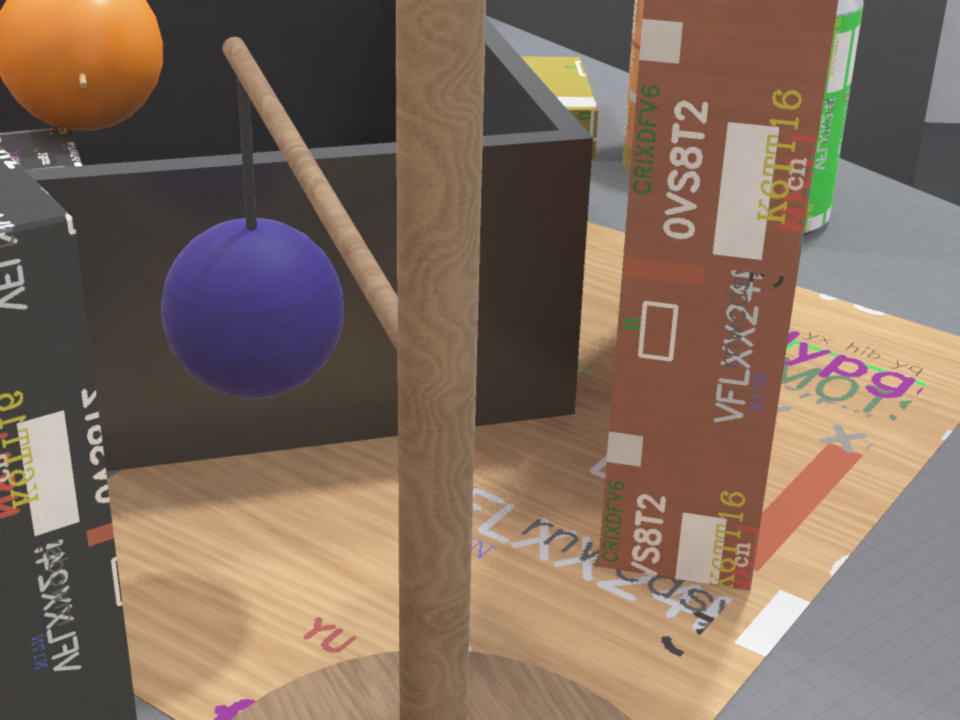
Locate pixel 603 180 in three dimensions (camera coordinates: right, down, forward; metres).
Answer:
(0.069, -0.100, 0.809)

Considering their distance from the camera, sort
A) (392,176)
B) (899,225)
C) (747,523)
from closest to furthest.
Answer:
(747,523), (392,176), (899,225)

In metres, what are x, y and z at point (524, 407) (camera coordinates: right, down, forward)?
(0.018, 0.019, 0.585)

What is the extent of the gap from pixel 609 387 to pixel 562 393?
0.034 meters

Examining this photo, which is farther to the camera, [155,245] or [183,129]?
[183,129]

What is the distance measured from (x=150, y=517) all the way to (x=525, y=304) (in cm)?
16.2

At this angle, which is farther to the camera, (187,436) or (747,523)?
(187,436)

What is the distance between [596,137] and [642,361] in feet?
1.274

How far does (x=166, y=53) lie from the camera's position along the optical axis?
0.770m

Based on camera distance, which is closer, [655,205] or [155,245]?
[655,205]

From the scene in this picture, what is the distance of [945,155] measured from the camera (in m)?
3.423

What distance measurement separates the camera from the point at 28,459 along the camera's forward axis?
10.49 inches

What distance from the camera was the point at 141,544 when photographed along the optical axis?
20.13 inches

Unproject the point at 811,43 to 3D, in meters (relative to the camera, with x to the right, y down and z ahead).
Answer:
(0.092, -0.088, 0.402)

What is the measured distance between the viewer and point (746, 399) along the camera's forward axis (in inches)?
18.13

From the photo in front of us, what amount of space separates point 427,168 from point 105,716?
0.133 meters

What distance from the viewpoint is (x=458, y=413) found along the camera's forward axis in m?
0.315

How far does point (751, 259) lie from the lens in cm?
43.7

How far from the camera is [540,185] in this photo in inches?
21.16

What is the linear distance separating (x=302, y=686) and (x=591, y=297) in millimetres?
302

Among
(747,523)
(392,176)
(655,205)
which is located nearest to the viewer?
(655,205)

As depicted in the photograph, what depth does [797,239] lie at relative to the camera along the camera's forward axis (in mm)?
430

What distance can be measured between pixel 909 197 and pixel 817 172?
0.097 metres
